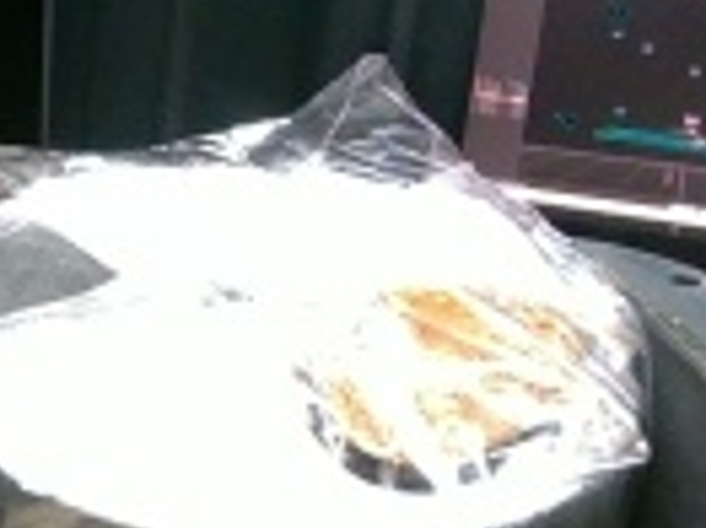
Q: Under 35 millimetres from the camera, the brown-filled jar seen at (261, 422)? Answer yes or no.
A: No
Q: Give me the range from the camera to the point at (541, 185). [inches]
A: It's roughly 74.5 inches from the lens.
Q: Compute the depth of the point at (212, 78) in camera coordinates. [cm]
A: Depth: 177.3 centimetres.
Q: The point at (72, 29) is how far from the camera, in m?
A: Estimated at 1.640 metres.
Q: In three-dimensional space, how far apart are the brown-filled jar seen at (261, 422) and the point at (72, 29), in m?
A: roughly 1.655 metres
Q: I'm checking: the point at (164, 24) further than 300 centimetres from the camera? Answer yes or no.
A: No
